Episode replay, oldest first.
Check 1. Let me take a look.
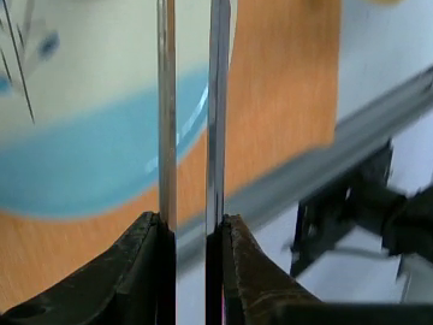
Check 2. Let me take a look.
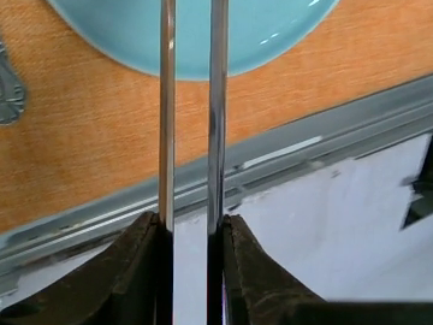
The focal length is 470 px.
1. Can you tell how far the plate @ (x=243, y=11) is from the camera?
26.6 cm
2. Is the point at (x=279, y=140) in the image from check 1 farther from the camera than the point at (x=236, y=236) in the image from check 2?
Yep
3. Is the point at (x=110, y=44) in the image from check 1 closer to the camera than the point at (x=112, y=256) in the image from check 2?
Nope
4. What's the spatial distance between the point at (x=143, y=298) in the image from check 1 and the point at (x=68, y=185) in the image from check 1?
17.7 cm
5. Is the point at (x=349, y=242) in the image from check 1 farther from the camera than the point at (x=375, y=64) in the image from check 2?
Yep
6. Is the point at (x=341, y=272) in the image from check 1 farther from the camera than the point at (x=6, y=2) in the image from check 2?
Yep
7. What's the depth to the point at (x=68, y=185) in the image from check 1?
27.2 cm
